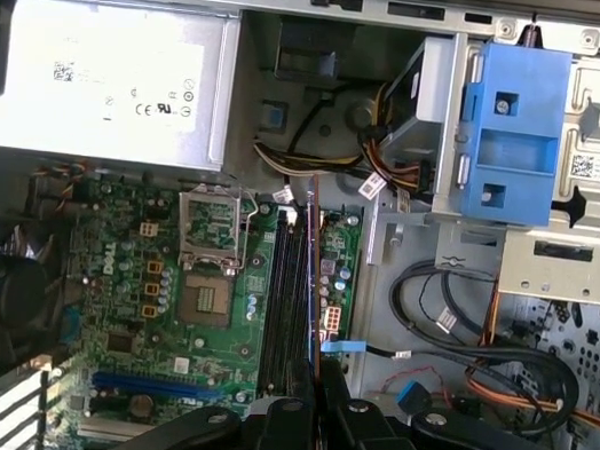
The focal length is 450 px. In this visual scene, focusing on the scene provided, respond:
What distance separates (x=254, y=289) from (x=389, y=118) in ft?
0.555

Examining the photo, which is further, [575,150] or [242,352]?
[242,352]

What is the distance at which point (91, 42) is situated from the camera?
0.223 m

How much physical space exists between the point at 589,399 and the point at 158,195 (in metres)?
0.341

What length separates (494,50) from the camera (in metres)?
0.213

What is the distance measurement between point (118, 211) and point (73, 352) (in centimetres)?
12.5

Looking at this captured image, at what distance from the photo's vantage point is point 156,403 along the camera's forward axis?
1.213 feet

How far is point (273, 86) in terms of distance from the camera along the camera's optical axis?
1.229ft

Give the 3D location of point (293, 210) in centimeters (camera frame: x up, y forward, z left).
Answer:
(1.2, 36.2, 0.5)

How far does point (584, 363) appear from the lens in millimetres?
304

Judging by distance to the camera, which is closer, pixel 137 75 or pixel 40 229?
pixel 137 75

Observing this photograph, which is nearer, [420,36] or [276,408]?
[276,408]

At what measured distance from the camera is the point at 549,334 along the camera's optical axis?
13.69 inches

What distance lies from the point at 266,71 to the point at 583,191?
0.818 ft

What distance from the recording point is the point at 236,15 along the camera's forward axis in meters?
0.223

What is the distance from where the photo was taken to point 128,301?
36.8 cm

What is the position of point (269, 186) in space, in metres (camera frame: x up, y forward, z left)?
(0.032, 0.375, 0.025)

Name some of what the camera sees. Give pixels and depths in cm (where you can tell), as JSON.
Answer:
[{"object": "blue bracket", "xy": [512, 139], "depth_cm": 21.9}, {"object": "power supply", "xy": [88, 79], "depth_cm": 22.3}, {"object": "ram", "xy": [316, 286]}]
